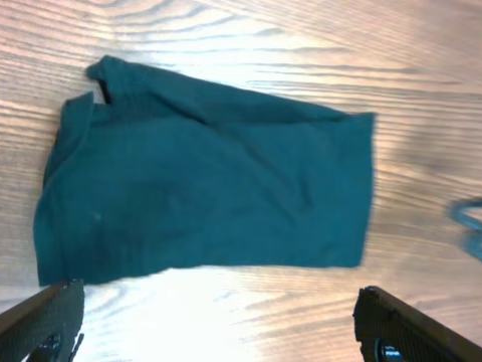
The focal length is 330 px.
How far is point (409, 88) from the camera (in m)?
0.393
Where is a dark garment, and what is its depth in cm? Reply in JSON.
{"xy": [208, 174], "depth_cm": 32.3}
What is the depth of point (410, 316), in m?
0.072
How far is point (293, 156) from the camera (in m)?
0.347
